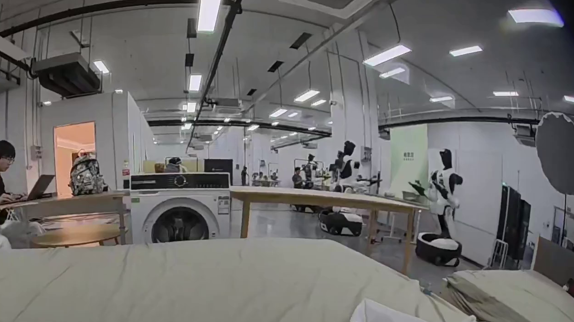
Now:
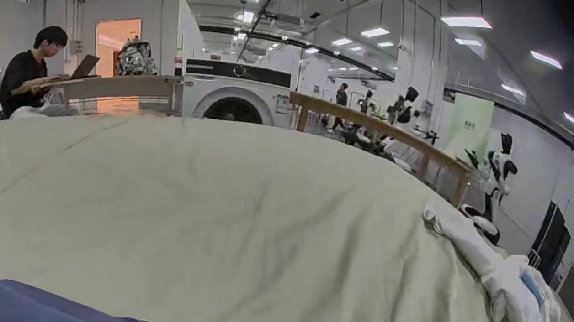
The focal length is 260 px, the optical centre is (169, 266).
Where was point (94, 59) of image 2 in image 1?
[49, 176]
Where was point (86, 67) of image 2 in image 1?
[42, 184]
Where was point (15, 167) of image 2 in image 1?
out of view
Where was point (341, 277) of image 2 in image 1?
out of view
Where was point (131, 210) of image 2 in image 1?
out of view
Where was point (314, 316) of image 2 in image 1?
out of view
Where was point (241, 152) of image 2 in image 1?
[171, 303]
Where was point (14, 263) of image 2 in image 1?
out of view
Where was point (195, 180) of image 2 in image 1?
out of view
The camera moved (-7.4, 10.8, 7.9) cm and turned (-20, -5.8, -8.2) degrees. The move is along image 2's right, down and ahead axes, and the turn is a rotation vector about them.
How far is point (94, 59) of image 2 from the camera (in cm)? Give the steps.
In image 1: (49, 176)
Lens distortion: too large to triangulate
Depth by eye ≈ 142.1 cm
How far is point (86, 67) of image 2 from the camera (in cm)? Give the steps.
In image 1: (42, 184)
Lens distortion: too large to triangulate
Depth by eye ≈ 142.4 cm
